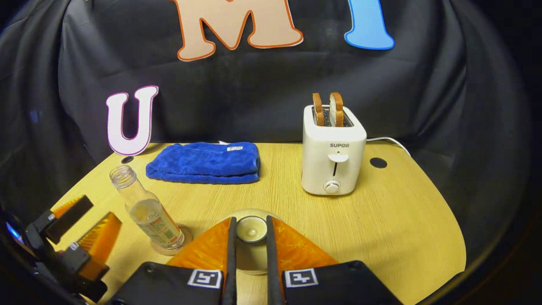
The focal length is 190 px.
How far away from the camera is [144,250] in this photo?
0.871 feet

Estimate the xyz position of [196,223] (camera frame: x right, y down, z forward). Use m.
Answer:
(-0.152, 0.173, 0.349)

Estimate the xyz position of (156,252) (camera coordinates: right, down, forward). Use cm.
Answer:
(-21.4, 22.8, 26.7)

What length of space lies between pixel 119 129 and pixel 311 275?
859 millimetres

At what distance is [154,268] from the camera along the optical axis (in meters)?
0.06

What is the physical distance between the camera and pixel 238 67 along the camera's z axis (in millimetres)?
527

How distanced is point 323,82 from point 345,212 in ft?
1.38

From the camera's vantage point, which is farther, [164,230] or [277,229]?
[164,230]

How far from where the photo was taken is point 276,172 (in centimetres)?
51.3

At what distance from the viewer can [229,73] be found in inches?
21.27

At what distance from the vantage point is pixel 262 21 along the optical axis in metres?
0.43

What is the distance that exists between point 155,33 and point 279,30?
41.9cm

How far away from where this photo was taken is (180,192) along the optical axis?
442mm

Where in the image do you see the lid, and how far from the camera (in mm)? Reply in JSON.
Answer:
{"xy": [251, 229], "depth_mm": 135}

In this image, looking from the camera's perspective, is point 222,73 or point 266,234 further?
point 222,73

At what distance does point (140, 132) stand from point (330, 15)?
815 mm

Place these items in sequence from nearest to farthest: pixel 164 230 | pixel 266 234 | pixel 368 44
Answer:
pixel 266 234 < pixel 164 230 < pixel 368 44

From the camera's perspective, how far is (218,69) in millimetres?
533
